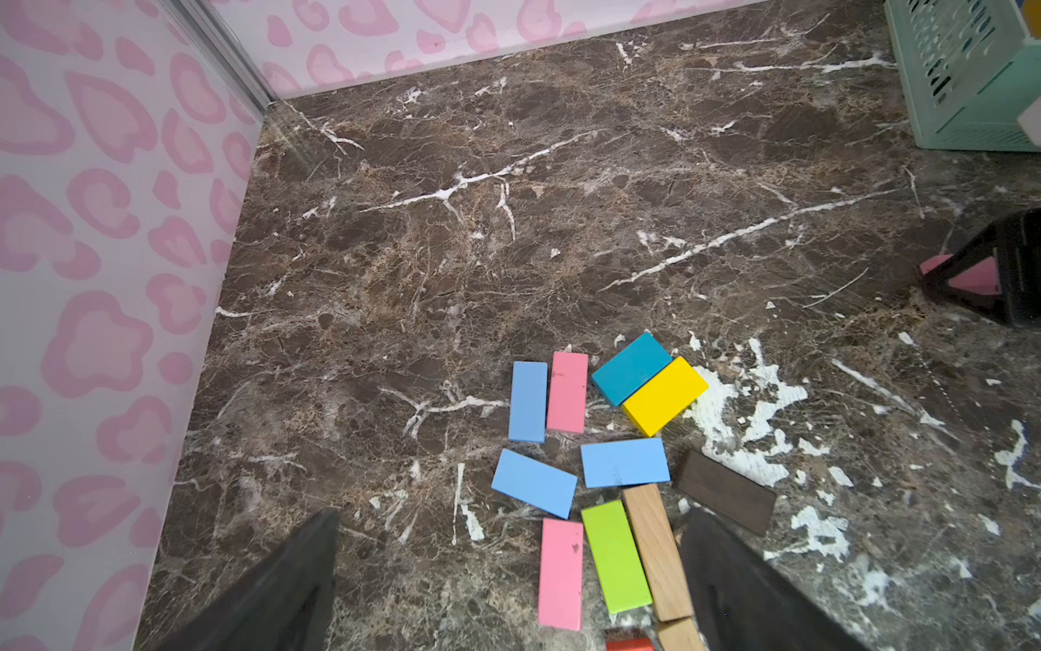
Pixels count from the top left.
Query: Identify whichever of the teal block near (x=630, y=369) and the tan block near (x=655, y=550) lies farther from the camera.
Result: the teal block
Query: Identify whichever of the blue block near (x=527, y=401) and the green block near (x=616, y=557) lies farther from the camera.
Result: the blue block
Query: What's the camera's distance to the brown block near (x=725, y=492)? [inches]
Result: 10.0 in
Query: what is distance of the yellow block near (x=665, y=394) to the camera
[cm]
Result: 28.3 cm
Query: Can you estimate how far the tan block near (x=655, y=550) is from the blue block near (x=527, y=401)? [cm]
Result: 13.0 cm
